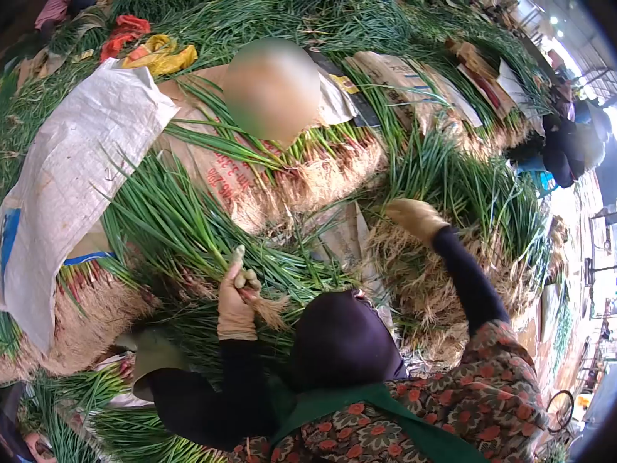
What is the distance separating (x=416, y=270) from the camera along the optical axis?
0.710 meters

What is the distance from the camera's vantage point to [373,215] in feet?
2.637

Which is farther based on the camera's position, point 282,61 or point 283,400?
point 282,61

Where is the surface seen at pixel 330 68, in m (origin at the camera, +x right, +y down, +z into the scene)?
(0.097, -0.644, 0.776)

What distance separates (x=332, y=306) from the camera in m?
0.284

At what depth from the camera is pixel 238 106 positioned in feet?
1.879

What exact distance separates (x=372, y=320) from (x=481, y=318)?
0.783ft

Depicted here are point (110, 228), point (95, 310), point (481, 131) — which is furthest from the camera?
point (481, 131)

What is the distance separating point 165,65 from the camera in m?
0.641

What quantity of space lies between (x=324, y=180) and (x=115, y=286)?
60.3 cm

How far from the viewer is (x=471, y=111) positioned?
0.952m

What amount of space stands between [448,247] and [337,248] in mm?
448

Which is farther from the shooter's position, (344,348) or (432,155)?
(432,155)

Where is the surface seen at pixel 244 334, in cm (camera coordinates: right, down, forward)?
(-10.6, 17.4, 36.2)

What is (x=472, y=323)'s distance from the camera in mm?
335

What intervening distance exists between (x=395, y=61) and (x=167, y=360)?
1.309 meters

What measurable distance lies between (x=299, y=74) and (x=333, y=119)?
17.8 centimetres

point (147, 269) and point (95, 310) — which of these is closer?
point (95, 310)

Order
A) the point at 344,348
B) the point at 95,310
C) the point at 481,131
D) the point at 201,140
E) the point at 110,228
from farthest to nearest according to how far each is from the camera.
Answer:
the point at 481,131 > the point at 201,140 > the point at 110,228 > the point at 95,310 > the point at 344,348

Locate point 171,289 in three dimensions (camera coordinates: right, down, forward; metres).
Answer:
(-0.368, 0.156, 0.549)

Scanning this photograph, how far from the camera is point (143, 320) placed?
48.5cm

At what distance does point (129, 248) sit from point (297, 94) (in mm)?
622

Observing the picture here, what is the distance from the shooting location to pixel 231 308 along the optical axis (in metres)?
0.378
